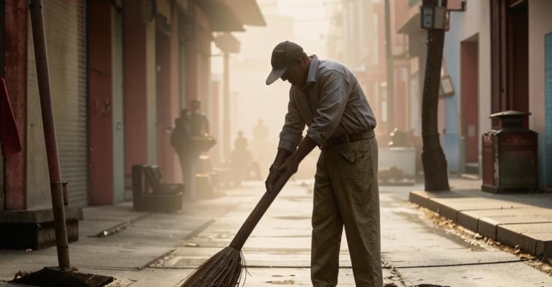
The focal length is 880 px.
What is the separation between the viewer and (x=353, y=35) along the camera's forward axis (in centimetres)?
6425

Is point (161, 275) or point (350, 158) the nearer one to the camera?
point (350, 158)

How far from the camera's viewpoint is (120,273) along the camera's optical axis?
6883mm

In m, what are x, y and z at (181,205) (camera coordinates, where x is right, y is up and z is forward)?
(-1.45, -0.95, 13.37)

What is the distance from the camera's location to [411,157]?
821 inches

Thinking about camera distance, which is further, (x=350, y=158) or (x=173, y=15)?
(x=173, y=15)

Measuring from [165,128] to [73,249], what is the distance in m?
10.0

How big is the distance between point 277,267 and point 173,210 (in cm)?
596

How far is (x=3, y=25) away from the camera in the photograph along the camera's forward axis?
822 cm

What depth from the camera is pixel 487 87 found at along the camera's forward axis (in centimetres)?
1694

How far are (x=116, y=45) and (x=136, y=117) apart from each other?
165cm

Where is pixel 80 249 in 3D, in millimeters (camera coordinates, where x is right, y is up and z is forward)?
(-1846, -999, 8273)

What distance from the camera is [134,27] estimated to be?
15.2 meters

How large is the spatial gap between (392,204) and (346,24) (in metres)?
56.1

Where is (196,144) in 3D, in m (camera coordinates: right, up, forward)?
(-1.40, -0.02, 15.34)

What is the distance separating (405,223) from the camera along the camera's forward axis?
441 inches

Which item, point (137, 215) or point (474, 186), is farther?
point (474, 186)

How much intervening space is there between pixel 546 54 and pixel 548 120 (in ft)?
3.28

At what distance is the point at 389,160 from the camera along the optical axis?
68.6ft

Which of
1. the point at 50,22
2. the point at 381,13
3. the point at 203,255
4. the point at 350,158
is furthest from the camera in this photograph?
the point at 381,13

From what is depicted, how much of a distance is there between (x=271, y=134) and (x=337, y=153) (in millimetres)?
66353

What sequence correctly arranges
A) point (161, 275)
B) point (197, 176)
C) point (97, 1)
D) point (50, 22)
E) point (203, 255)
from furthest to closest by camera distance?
point (197, 176) > point (97, 1) > point (50, 22) > point (203, 255) > point (161, 275)

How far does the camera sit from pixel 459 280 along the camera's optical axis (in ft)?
20.9
